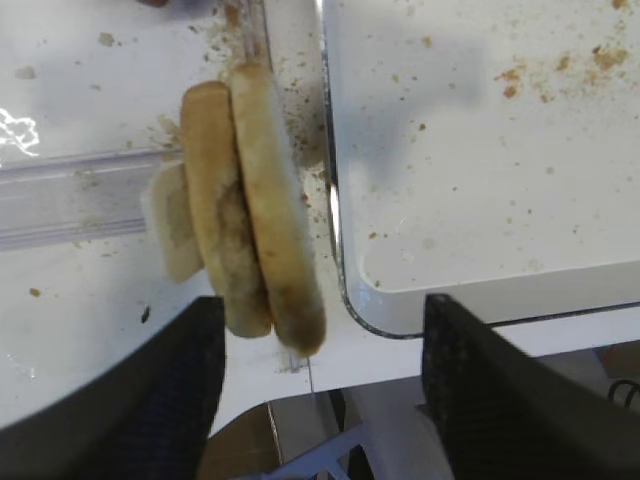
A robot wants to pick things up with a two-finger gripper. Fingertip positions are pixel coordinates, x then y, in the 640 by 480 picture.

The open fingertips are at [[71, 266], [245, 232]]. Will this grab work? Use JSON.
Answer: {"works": false, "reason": "finger_hits_object"}

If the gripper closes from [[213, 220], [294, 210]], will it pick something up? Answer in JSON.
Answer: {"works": false, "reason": "too_narrow"}

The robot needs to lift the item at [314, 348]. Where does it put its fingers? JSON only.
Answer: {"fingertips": [[167, 233], [338, 197]]}

